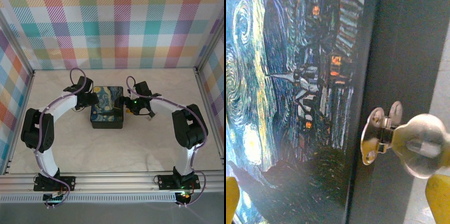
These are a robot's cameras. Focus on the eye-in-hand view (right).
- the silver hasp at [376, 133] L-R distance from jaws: Right: 18mm.
